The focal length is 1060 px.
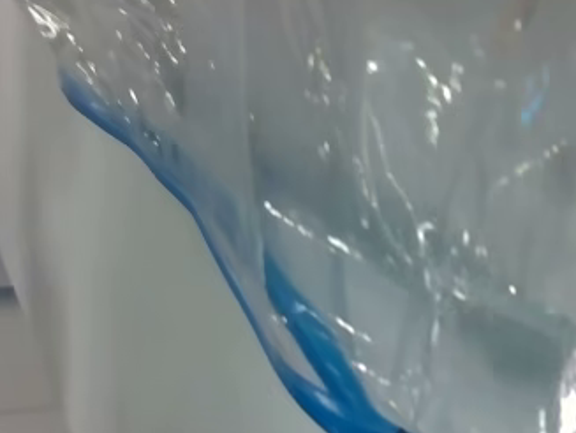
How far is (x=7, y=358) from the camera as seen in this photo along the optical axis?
1527 millimetres

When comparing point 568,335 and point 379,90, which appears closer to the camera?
point 568,335

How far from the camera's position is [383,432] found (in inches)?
7.27

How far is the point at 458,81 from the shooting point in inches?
8.55

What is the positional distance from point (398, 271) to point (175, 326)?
19.7cm

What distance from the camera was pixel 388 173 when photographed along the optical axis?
0.239m

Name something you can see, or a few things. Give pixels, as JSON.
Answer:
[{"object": "strip", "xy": [277, 312]}]

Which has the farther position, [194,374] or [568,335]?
[194,374]

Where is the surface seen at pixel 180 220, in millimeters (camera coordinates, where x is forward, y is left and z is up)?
(412, 41, -2)

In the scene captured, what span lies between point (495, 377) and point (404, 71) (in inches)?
2.82

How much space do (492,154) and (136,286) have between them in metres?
0.293

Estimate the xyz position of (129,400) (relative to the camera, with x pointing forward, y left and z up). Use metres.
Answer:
(0.488, 0.072, -0.084)

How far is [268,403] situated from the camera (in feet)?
1.064

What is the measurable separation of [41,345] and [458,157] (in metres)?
0.536

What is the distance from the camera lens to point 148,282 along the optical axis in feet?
1.490

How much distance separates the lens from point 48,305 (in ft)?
2.246

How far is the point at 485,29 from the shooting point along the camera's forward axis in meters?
0.209

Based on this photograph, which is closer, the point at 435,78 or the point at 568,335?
the point at 568,335
